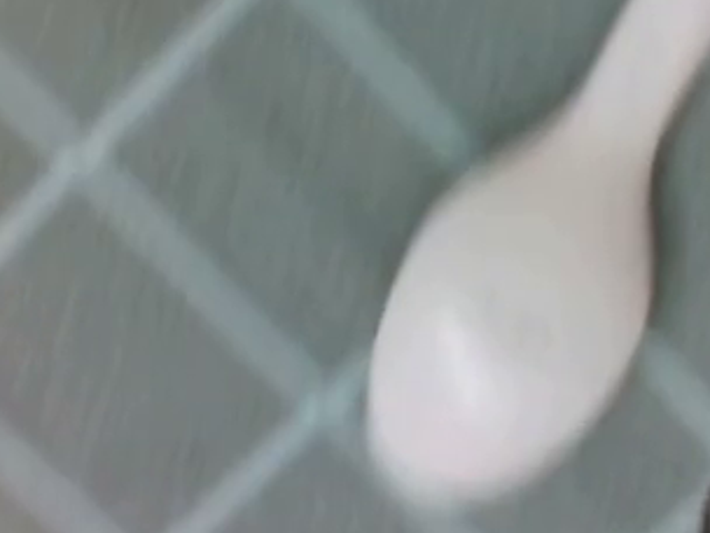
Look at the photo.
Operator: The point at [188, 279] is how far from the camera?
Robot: 0.211m
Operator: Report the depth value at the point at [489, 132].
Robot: 0.202m
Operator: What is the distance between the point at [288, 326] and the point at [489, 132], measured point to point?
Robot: 0.042m
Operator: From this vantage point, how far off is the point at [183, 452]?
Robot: 0.219m
